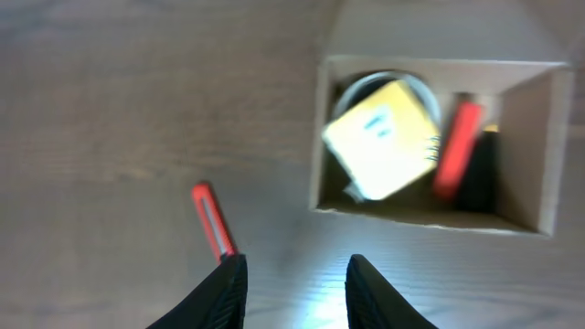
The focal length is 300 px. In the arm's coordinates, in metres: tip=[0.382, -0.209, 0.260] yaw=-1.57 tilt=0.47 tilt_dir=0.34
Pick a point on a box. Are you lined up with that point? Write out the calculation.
Box: pixel (490, 48)
Where the gripper would land: (331, 190)
Gap right in the image: about 0.131 m
Gap up in the image: about 0.127 m
Image right, in the arm's axes = (cos(yaw), sin(yaw)) = (cos(-1.57), sin(-1.57)) = (0.001, -1.000)
Image up, in the arm's axes = (-sin(yaw), cos(yaw)) = (1.000, 0.001)
Move = gap right * image right + gap up * image up = 0.131 * (0.001, -1.000) + 0.127 * (1.000, 0.001) = (0.127, -0.131) m
Target = tip + move = (0.382, -0.209) + (0.127, -0.131) = (0.509, -0.340) m
Distance to move = sqrt(0.127^2 + (-0.131)^2) = 0.182 m
Lined up (within 0.02 m)? 0.182 >= 0.02, so no
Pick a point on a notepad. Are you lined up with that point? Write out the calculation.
Notepad: pixel (380, 140)
Where the gripper would land: (331, 190)
Gap right in the image: about 0.045 m
Gap up in the image: about 0.053 m
Image right, in the arm's axes = (cos(yaw), sin(yaw)) = (cos(-1.57), sin(-1.57)) = (0.001, -1.000)
Image up, in the arm's axes = (-sin(yaw), cos(yaw)) = (1.000, 0.001)
Move = gap right * image right + gap up * image up = 0.045 * (0.001, -1.000) + 0.053 * (1.000, 0.001) = (0.053, -0.045) m
Target = tip + move = (0.382, -0.209) + (0.053, -0.045) = (0.435, -0.254) m
Distance to move = sqrt(0.053^2 + (-0.045)^2) = 0.070 m
Lined up (within 0.02 m)? 0.070 >= 0.02, so no
